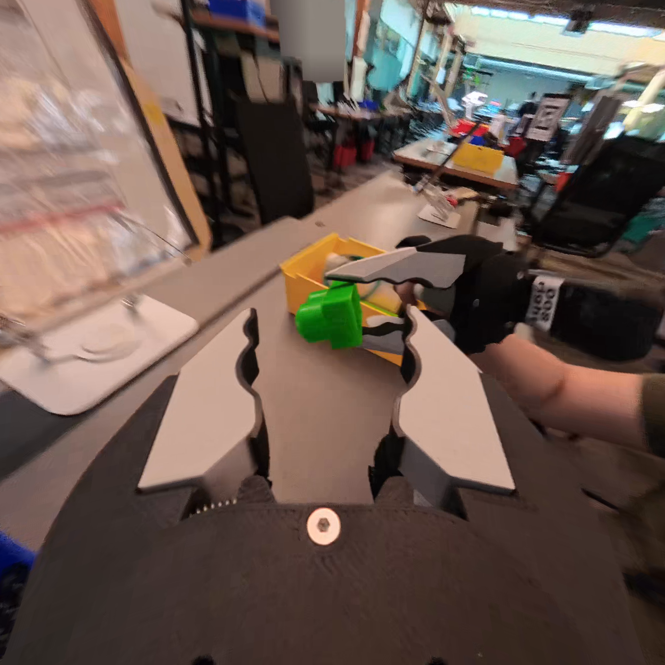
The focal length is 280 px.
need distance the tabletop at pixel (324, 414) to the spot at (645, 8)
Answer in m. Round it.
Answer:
About 7.01 m
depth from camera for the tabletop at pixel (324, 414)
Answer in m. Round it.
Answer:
About 0.41 m
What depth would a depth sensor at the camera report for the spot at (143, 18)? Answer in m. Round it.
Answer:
About 2.53 m
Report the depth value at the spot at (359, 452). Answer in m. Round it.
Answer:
About 0.37 m
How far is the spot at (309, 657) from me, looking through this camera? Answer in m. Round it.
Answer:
About 0.04 m
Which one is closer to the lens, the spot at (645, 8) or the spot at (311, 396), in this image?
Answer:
The spot at (311, 396)
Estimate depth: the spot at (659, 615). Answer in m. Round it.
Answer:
About 0.28 m
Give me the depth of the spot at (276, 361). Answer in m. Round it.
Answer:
About 0.47 m
